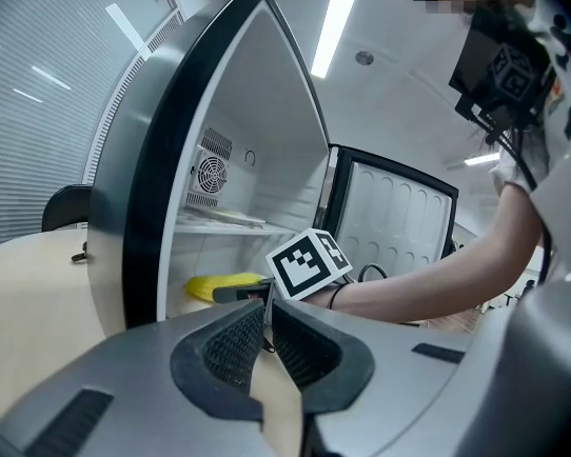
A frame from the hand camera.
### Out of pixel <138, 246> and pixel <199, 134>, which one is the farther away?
Pixel <199, 134> is the farther one.

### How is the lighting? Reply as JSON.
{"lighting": "bright", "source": "ceiling lights"}

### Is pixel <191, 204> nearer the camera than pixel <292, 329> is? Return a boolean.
False

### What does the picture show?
A wide-angle view over gripper jaws shows an open mini fridge with a yellow item inside, and a person's arm reaching toward it beside a cube with a black-and-white marker.

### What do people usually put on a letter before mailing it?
A postage stamp

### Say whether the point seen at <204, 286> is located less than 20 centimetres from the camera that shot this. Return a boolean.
False

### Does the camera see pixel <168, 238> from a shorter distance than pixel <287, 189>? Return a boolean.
True

